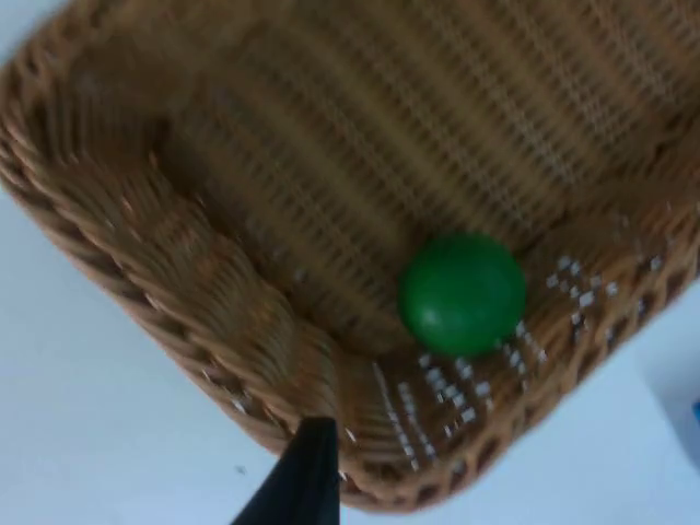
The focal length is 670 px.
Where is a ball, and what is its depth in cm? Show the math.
Location: (462, 294)
Opposite edges: (420, 341), (506, 248)
Size in pixels = sqrt((506 - 420)^2 + (341 - 248)^2) = 127 px
Physical size: about 4.3 cm
Distance = focal length * physical size / size in pixels = 670 * 4.3 / 127 = 22.7 cm
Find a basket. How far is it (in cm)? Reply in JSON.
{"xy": [198, 273], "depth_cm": 22.9}
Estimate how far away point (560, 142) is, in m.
0.252
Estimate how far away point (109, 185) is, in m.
0.222
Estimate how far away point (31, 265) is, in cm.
26.3
